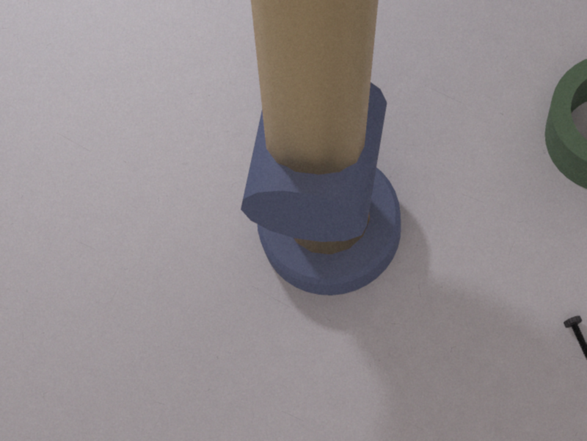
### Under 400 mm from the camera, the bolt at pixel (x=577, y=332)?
No.

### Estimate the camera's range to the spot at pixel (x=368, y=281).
Seen from the camera, the spot at pixel (x=368, y=281) lies at a depth of 877 mm.

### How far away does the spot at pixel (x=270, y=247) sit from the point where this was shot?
The camera's distance to the spot at pixel (x=270, y=247) comes out to 871 mm.

